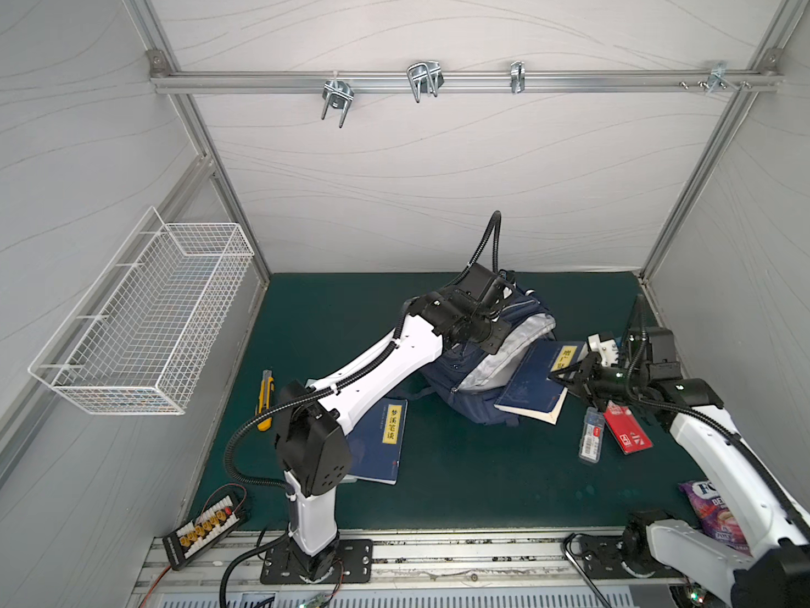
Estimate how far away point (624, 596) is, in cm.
72.2
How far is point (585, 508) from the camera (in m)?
0.823
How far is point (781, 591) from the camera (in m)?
0.395
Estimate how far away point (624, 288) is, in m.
1.235
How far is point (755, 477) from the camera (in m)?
0.467
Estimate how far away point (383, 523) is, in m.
0.792
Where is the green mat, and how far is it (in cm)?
(294, 310), 115.9 cm
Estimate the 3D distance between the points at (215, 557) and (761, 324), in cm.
118.7
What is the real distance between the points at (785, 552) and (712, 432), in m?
0.142
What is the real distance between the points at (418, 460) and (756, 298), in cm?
80.1
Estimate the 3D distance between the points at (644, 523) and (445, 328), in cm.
47.4
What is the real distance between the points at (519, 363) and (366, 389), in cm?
45.4
